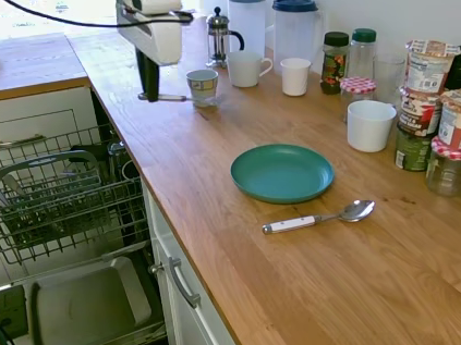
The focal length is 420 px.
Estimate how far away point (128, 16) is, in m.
0.733
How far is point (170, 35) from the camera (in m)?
0.652
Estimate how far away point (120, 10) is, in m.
0.755
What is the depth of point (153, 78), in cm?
75.8
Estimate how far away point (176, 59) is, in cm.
67.5
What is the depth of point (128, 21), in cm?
73.2
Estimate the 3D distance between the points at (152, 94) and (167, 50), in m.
0.138
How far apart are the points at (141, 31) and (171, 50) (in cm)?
7.6
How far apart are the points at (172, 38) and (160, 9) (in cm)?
4.5
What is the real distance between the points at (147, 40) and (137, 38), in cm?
4.5
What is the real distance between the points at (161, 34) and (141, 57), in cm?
12.0
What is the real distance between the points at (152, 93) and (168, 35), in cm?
15.2
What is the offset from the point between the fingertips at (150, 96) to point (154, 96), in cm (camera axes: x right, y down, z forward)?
0.8, 0.2, -1.0
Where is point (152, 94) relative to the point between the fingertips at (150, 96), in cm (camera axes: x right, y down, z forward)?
0.6, -0.1, -1.6
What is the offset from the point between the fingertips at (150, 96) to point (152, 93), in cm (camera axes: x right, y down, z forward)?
0.6, -0.3, -1.7
